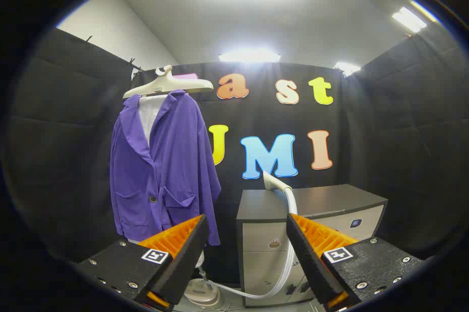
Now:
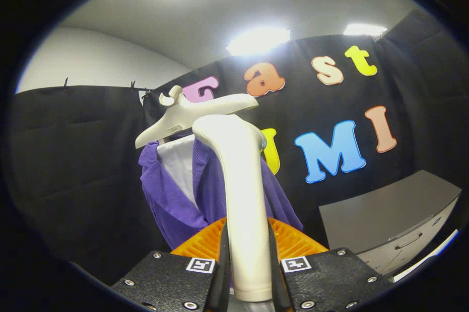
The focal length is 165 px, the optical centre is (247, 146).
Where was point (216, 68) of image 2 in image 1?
[201, 68]
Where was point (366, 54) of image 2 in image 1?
[328, 86]
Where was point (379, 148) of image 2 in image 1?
[314, 165]
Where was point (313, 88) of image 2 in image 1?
[269, 102]
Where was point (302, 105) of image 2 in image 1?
[255, 113]
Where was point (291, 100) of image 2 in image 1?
[248, 108]
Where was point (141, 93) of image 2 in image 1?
[135, 70]
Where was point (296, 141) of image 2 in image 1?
[242, 141]
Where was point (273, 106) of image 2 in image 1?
[233, 109]
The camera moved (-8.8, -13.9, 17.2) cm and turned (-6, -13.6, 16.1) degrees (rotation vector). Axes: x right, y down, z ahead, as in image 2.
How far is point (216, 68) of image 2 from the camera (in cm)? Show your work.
Same point in image 1: (201, 68)
Lens distortion: too large to triangulate
Estimated depth: about 88.4 cm
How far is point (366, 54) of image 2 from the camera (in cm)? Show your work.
Same point in image 1: (328, 86)
Lens distortion: too large to triangulate
Estimated depth: about 70.8 cm
